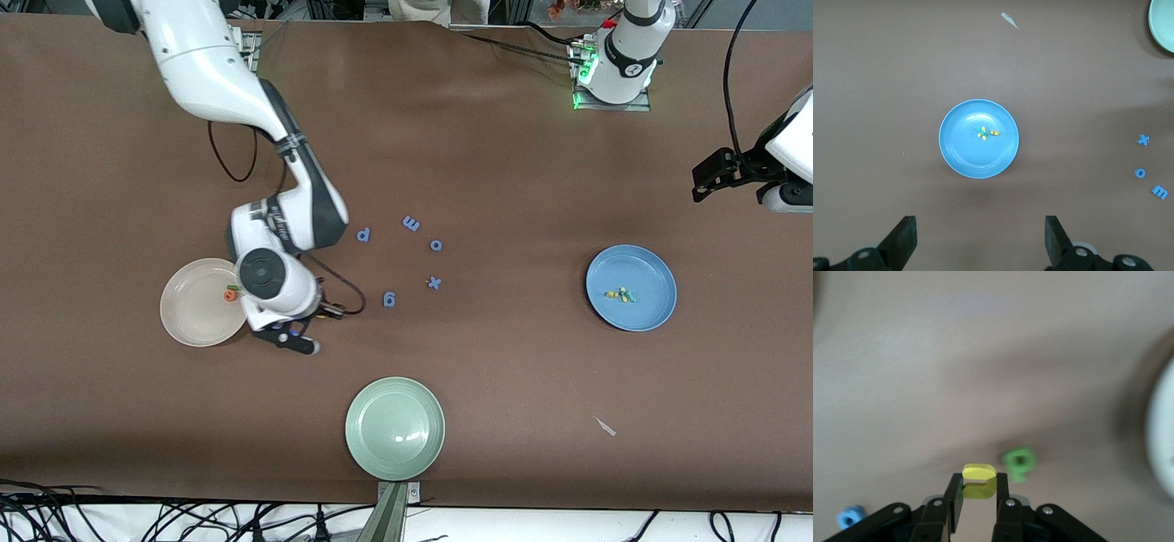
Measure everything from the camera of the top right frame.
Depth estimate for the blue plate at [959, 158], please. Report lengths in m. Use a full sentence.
The camera is separated from the blue plate at [959, 158] by 0.561 m.
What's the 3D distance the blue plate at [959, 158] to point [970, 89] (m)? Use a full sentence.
The straight-line distance between the blue plate at [959, 158] and point [970, 89] is 0.175 m.
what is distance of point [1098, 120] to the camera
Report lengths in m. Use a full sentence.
Point [1098, 120] is at a depth of 0.563 m.
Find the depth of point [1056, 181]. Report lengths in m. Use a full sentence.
In this image, the depth of point [1056, 181] is roughly 0.579 m.
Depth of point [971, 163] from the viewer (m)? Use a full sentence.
The camera sees point [971, 163] at a depth of 0.563 m.
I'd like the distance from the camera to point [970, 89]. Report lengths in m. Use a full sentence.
The z-distance from the camera to point [970, 89] is 0.552 m.
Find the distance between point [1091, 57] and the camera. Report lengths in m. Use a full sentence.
From the look of it, point [1091, 57] is 0.545 m from the camera.
